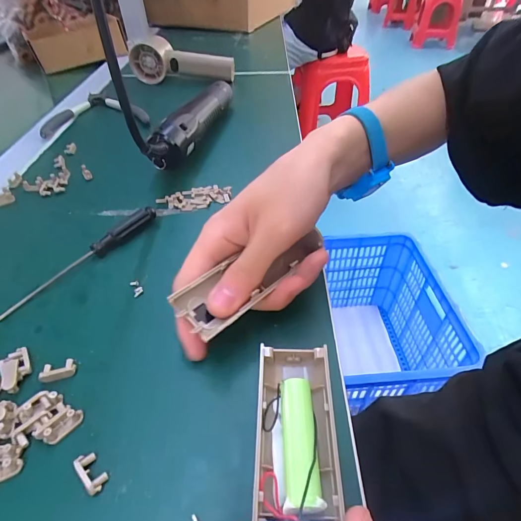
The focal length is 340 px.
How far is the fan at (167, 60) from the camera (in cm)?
54.8
